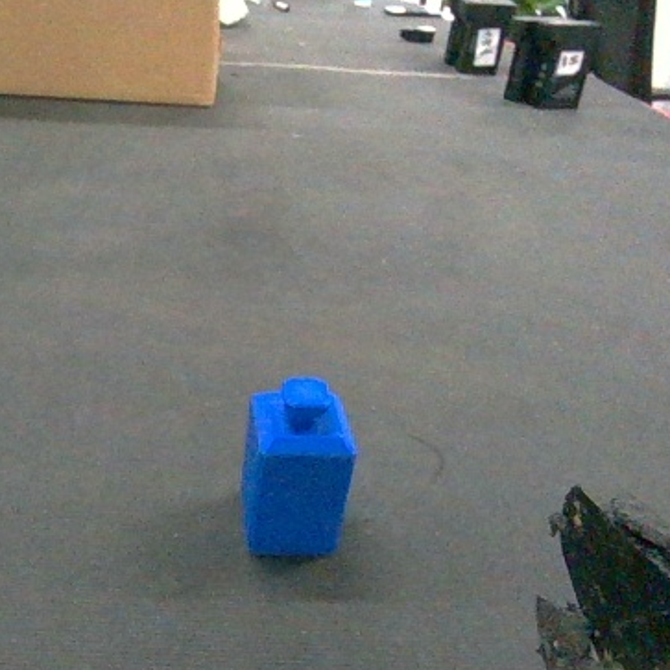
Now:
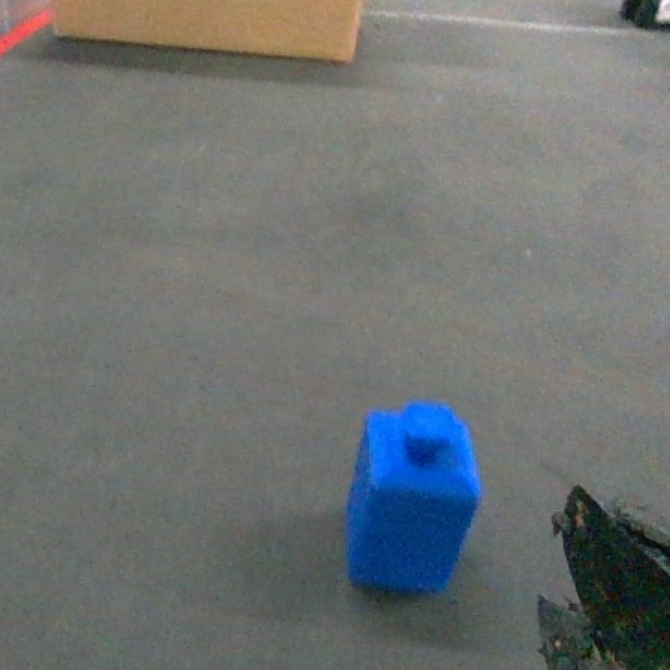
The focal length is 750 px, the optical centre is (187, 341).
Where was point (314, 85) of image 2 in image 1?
[180, 127]
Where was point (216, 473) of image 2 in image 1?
[117, 473]
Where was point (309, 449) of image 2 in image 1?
[202, 444]
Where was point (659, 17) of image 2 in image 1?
[476, 63]
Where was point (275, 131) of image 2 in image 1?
[147, 169]
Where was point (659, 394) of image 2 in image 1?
[505, 370]
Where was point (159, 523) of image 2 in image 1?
[66, 523]
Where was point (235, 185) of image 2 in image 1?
[112, 218]
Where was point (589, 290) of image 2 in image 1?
[439, 290]
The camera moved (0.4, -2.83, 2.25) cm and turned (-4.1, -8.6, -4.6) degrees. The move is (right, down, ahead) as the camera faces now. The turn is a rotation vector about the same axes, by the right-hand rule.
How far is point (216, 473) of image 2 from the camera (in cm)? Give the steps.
Same point in image 1: (117, 473)
Lens distortion: small
Corrected for the turn = (117, 473) rotated by (4.1, 8.6, 4.6) degrees = (222, 416)
Disparity in y = 416 − 473 = -57 px
Pixels from centre = 416 − 341 = 75 px
Depth = (focal length × move down − pixels from centre × move ahead) / disparity = (750 × (-2.83) − 75 × 2.25) / (-57) = (-2122.5 − 168.75) / (-57) = -2291.25 / (-57) = 40.2 cm
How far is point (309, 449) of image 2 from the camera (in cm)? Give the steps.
Same point in image 1: (202, 444)
Lens distortion: small
Corrected for the turn = (202, 444) rotated by (4.1, 8.6, 4.6) degrees = (309, 396)
Disparity in y = 396 − 449 = -53 px
Pixels from centre = 396 − 341 = 55 px
Depth = (focal length × move down − pixels from centre × move ahead) / disparity = (750 × (-2.83) − 55 × 2.25) / (-53) = (-2122.5 − 123.75) / (-53) = -2246.25 / (-53) = 42.4 cm
